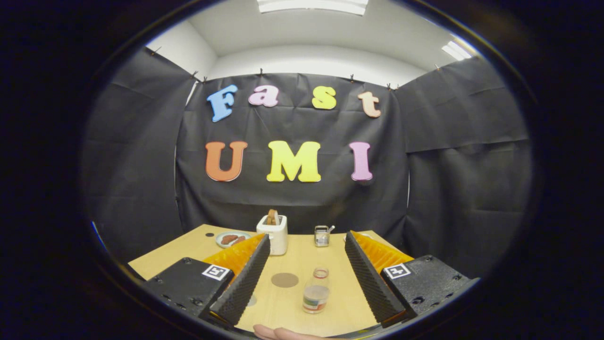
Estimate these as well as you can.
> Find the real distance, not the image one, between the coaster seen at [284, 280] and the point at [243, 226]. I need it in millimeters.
I get 620 mm.
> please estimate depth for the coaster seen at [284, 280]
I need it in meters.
Roughly 0.406 m from the viewpoint.
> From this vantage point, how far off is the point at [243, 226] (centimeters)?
Looks like 91.9 cm.
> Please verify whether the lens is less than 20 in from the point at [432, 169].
nope
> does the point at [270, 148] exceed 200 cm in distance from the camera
nope
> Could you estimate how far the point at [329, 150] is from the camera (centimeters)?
About 101.1 cm.
